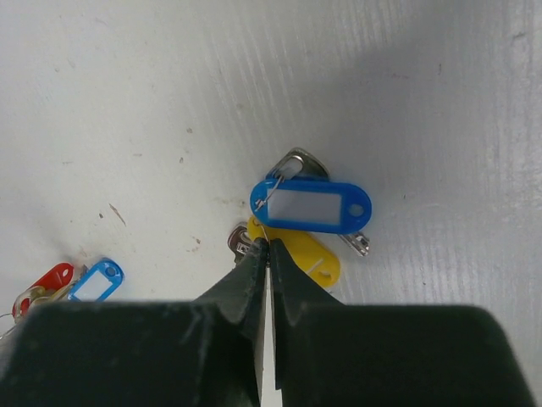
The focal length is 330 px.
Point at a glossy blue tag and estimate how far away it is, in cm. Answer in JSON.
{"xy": [324, 207], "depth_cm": 12.9}
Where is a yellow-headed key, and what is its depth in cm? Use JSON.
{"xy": [313, 258], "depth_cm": 14.6}
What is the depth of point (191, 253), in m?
0.185
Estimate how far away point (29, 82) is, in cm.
16.9
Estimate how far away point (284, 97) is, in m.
0.118
